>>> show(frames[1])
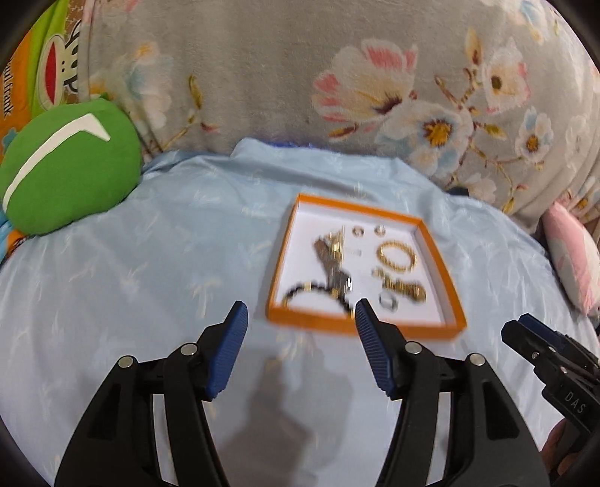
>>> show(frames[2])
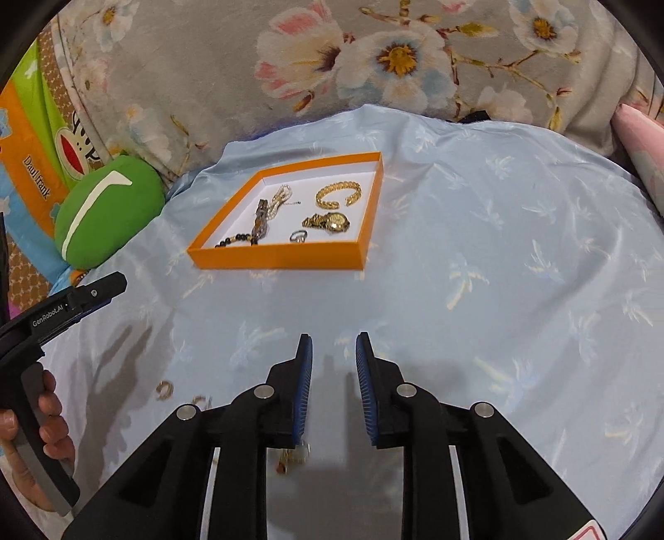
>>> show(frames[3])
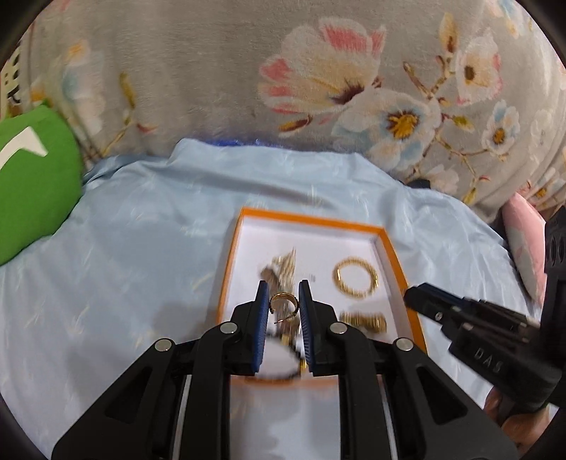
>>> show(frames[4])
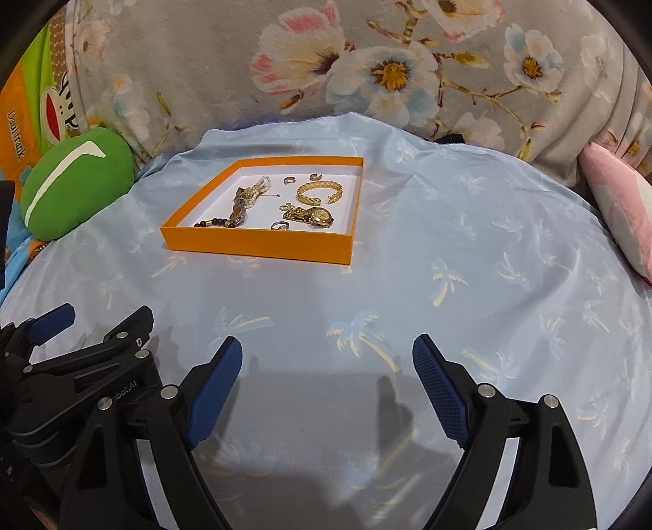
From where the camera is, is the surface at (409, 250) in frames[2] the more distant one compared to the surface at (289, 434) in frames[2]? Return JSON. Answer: {"estimate": true}
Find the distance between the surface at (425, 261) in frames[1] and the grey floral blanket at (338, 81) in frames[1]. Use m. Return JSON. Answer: {"estimate_m": 0.323}
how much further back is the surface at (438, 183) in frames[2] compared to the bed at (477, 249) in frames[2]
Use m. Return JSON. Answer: {"estimate_m": 0.072}
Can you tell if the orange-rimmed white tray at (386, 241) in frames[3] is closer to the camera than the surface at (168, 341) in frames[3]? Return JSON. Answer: {"estimate": false}
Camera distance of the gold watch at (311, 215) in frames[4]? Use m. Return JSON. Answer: {"estimate_m": 0.258}
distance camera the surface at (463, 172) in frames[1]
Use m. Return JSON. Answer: {"estimate_m": 0.435}
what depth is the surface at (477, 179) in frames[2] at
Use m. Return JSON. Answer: {"estimate_m": 0.273}
